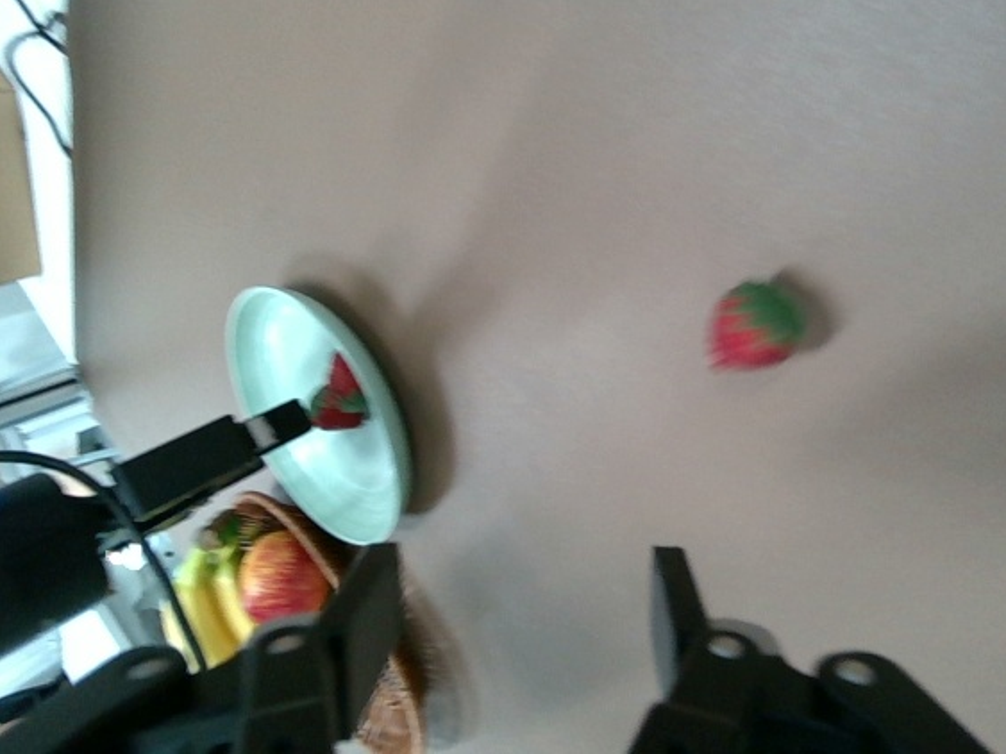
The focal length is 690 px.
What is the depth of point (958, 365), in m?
0.23
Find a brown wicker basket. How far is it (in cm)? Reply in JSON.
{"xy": [394, 728], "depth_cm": 61.3}
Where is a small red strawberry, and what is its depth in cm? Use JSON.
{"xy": [758, 324], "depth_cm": 26.0}
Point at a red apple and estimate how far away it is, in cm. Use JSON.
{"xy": [281, 583], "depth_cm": 59.2}
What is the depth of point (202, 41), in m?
0.48
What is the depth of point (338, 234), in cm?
45.7
